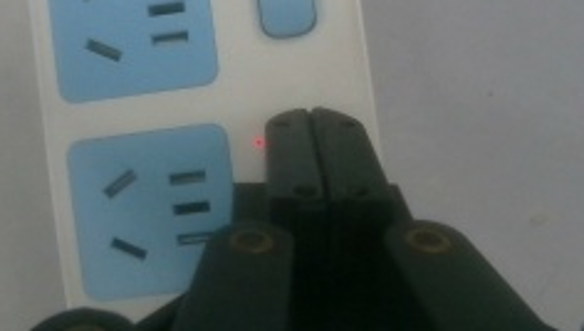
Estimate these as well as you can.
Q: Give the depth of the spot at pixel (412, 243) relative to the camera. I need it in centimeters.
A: 7.2 centimeters.
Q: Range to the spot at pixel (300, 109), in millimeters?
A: 110 millimeters.
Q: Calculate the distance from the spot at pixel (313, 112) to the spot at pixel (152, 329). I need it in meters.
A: 0.060 meters.
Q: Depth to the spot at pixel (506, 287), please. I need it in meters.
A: 0.065 meters.
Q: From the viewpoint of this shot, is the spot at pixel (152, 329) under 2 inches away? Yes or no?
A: No.
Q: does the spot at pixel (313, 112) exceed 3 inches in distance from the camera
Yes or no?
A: Yes.
